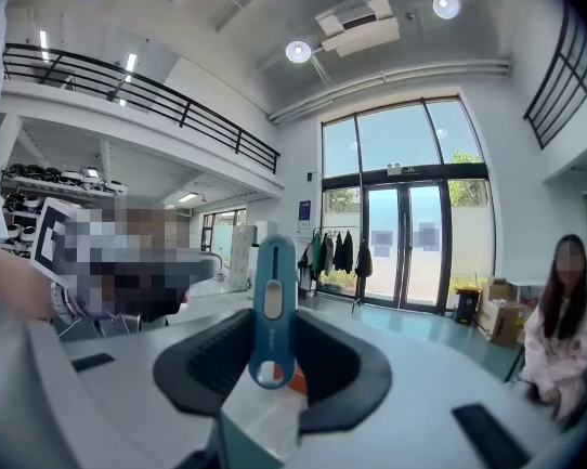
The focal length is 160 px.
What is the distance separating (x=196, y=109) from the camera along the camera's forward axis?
2.254 metres

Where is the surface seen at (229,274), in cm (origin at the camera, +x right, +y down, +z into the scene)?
(-180.9, 114.4, 432.4)

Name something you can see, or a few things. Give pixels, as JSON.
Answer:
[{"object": "knife", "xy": [272, 309]}]

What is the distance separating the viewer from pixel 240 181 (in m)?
3.011

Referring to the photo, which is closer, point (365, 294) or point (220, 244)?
point (365, 294)

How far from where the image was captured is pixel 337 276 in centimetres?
346.3

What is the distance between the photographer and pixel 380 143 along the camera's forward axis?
3.037 meters

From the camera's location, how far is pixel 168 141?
5.950 ft

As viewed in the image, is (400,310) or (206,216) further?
(206,216)

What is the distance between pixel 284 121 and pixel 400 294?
195.60 inches

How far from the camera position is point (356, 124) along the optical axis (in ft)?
10.850

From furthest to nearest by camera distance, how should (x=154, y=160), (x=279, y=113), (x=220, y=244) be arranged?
(x=220, y=244), (x=279, y=113), (x=154, y=160)

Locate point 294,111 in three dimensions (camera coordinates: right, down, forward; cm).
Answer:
(7.0, -313.6, 357.2)

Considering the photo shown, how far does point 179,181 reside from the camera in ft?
11.186

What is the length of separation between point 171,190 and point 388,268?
18.071ft

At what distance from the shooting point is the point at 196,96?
7.376 ft

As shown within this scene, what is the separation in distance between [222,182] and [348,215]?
2976 millimetres

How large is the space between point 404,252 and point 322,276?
1779 mm
